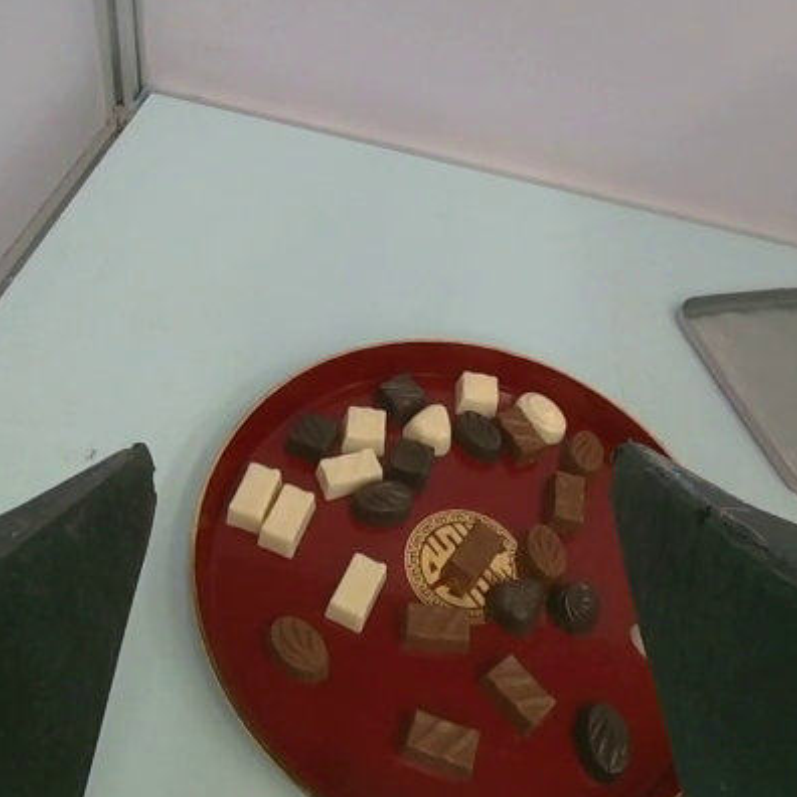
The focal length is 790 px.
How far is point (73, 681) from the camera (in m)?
0.11
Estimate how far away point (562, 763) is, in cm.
38.0
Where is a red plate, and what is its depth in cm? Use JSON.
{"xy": [335, 729], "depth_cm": 37.6}
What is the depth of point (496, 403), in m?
0.51
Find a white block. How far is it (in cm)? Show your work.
Position in the image: (353, 598)
Edges: (341, 625), (371, 559)
Size in the image = sqrt((371 - 341)**2 + (625 - 559)**2) = 72 px
Physical size ~ 3.7 cm
Depth = focal length * physical size / size in the image = 790 * 3.7 / 72 = 40.6 cm
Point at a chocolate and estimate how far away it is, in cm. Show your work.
Position in the image: (514, 689)
Edges: (492, 668), (541, 719)
Size in the image = sqrt((541 - 492)**2 + (719 - 668)**2) = 71 px
Physical size ~ 3.3 cm
Depth = focal length * physical size / size in the image = 790 * 3.3 / 71 = 36.7 cm
